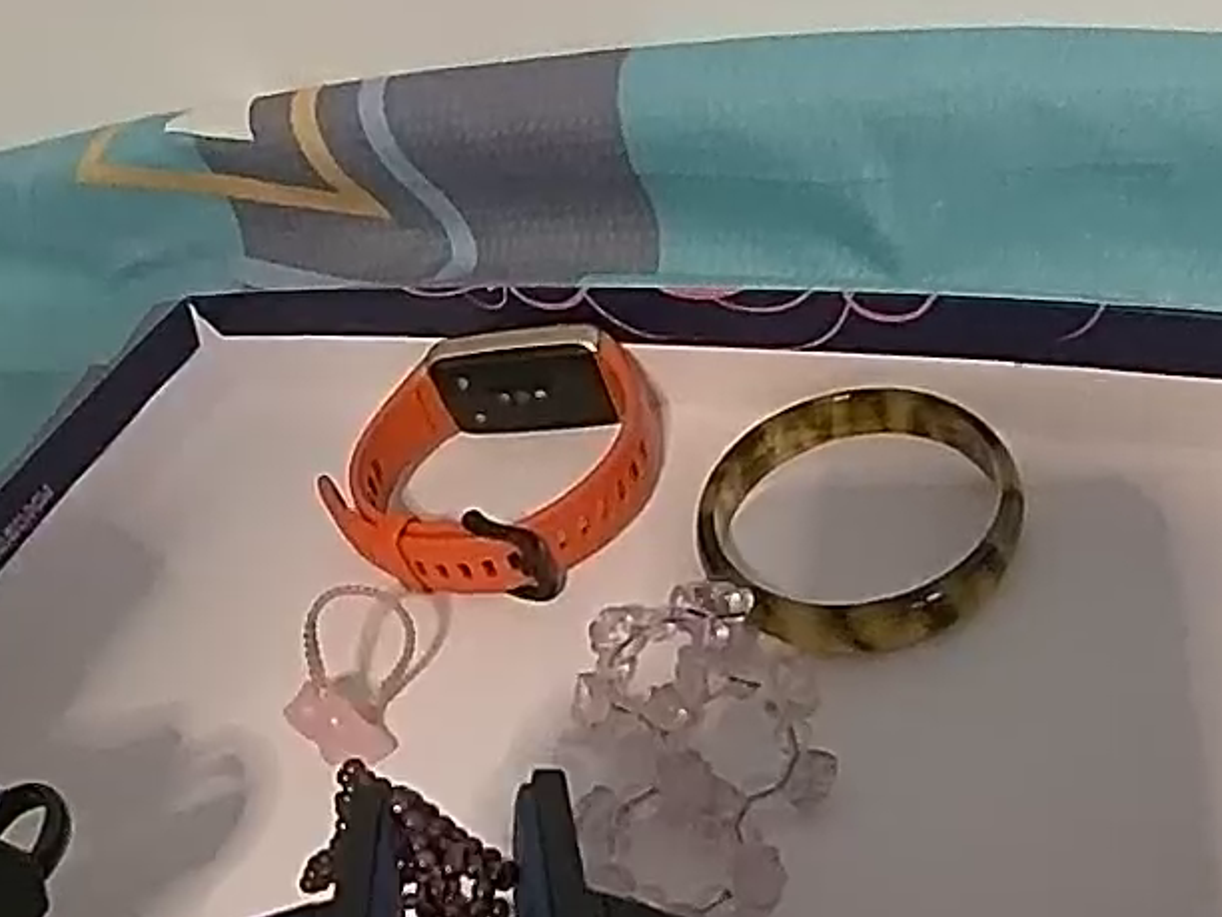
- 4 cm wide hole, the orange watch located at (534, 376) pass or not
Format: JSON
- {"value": false}
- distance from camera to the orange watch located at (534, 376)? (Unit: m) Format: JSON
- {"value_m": 0.266}
